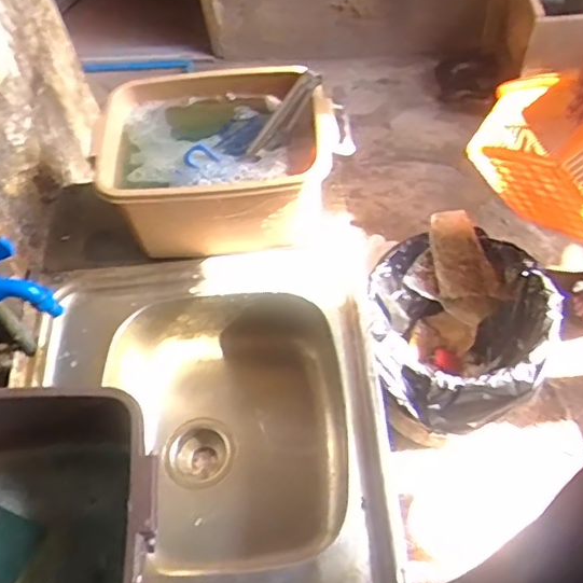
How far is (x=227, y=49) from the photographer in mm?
2095

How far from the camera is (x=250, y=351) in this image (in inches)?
40.65

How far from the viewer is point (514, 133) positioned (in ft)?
4.523

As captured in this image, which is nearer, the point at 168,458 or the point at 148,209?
the point at 148,209

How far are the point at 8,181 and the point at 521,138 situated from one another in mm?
1070

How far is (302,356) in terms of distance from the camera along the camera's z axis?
1.022 meters

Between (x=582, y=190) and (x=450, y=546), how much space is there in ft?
2.662

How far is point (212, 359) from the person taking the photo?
105.6 centimetres

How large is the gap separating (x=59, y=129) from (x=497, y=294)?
3.078ft

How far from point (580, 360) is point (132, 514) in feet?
4.599

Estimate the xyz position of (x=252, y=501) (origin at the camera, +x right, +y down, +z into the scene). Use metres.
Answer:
(-0.062, 0.334, 1.003)

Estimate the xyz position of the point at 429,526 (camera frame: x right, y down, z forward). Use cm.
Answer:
(30.7, 52.2, 140.3)

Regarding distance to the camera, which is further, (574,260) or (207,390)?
(574,260)

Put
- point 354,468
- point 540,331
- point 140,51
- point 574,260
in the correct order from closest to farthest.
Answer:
point 354,468, point 540,331, point 574,260, point 140,51

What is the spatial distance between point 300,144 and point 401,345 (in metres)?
0.685

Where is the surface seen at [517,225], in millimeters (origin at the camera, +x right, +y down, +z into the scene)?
(615, -179, 1716)

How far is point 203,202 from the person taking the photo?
83.8cm

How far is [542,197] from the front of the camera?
4.308ft

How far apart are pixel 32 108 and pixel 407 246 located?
0.752 m

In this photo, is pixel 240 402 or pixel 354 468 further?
pixel 240 402

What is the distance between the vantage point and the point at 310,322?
98.2 cm

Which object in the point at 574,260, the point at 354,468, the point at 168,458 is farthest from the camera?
the point at 574,260

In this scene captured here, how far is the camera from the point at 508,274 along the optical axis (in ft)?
4.346
